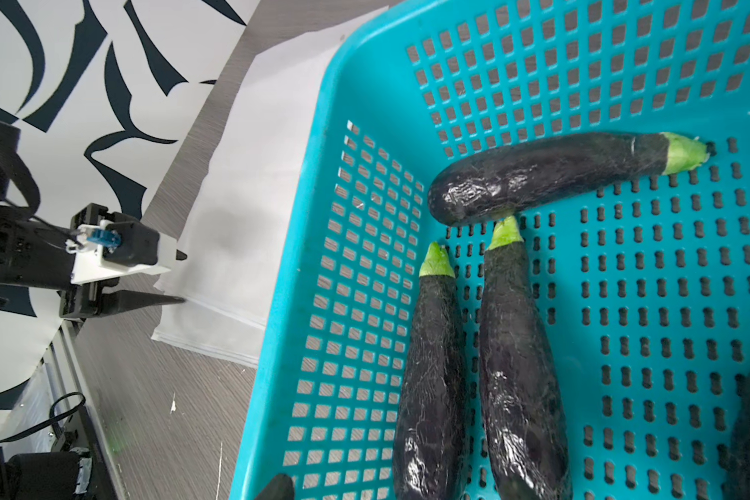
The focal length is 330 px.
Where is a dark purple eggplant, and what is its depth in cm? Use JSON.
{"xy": [429, 450], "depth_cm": 17.6}
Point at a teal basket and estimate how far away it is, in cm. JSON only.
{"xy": [672, 265], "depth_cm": 18.0}
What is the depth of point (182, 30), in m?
0.543
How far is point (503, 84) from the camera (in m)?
0.203
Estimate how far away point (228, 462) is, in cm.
30.2
